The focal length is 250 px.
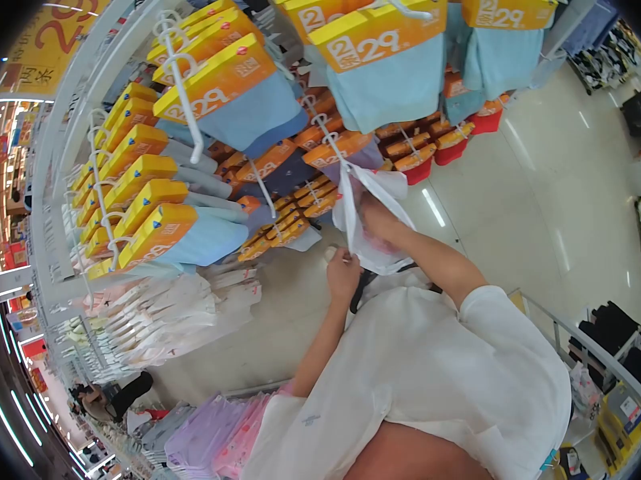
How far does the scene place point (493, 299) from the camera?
0.276 metres

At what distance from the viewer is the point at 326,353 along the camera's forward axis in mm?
449

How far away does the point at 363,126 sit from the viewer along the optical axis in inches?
12.14

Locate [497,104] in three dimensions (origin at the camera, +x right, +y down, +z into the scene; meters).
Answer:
(0.571, -0.453, 0.556)

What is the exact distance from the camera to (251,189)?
1.964 feet

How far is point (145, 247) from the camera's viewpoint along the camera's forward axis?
25.3cm

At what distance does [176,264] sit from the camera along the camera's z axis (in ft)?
1.215

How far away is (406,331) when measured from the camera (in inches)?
13.10

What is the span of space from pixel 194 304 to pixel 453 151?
103.2 centimetres

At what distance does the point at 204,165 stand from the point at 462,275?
0.474m

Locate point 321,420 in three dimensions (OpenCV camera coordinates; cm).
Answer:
(-0.1, 21.1, 23.2)

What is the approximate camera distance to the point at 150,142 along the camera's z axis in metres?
0.258

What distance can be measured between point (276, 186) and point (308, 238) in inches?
11.79

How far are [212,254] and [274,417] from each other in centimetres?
28.9

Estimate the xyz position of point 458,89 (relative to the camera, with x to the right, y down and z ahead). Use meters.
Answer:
(0.270, -0.305, 0.365)

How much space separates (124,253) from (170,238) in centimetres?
7.7

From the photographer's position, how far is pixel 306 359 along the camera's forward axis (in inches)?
17.86

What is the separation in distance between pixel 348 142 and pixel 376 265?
299mm
